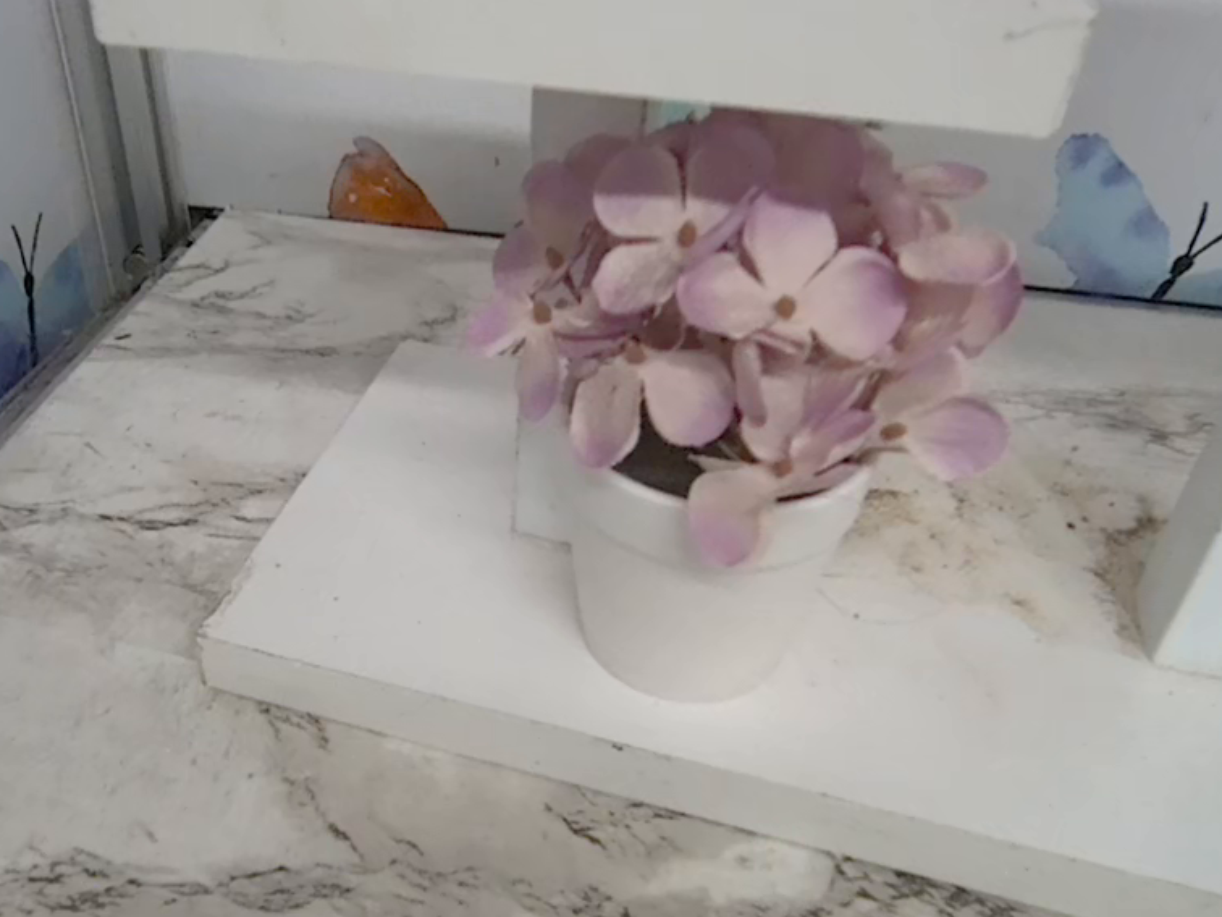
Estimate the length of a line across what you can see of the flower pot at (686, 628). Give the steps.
Real span ≈ 5.2 cm
Edge pixels: (575, 585), (818, 586)
Span in the image = √((818 - 575)² + (586 - 585)²) = 243 px
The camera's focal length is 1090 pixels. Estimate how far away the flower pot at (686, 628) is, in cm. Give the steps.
Depth = focal length · real span / span in the image = 1090 · 5.2 / 243 = 23.3 cm
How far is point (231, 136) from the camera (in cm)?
50.0
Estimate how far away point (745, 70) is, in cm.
15.6
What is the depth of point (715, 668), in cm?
24.2
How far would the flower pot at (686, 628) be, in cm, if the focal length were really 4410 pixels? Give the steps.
Depth = focal length · real span / span in the image = 4410 · 5.2 / 243 = 94.4 cm
